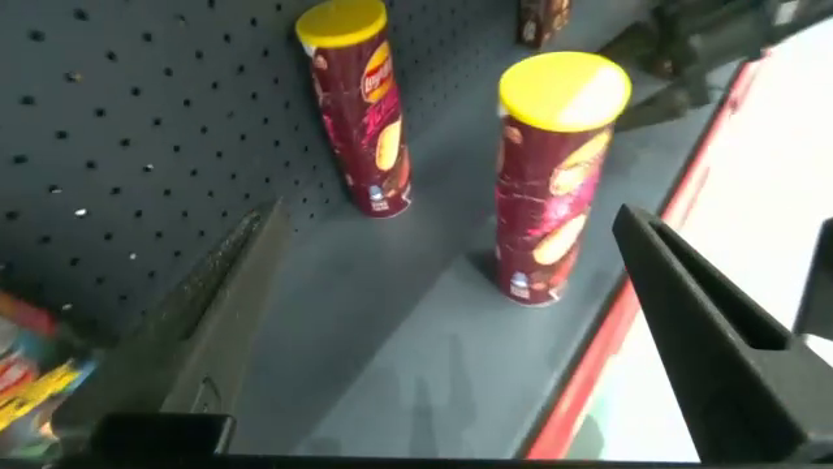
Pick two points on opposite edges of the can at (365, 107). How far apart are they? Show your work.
True size: about 6.8 cm
Edge pixels: (322, 114), (399, 102)
Size in pixels = sqrt((399 - 322)^2 + (114 - 102)^2) = 78 px
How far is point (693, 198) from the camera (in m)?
0.487
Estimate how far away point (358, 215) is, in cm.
46.8
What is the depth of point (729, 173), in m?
0.537
